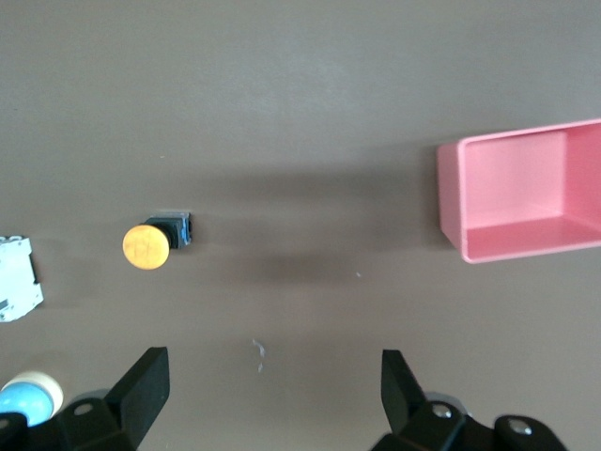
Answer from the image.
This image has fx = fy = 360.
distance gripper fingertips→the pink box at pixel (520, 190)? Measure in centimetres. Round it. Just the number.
33
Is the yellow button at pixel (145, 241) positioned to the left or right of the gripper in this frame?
left
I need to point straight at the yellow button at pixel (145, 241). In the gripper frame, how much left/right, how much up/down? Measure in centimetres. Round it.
left 12 and up 3
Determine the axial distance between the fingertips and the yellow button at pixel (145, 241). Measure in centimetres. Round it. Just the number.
15
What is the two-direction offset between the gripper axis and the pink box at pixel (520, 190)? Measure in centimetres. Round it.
right 24 and up 7
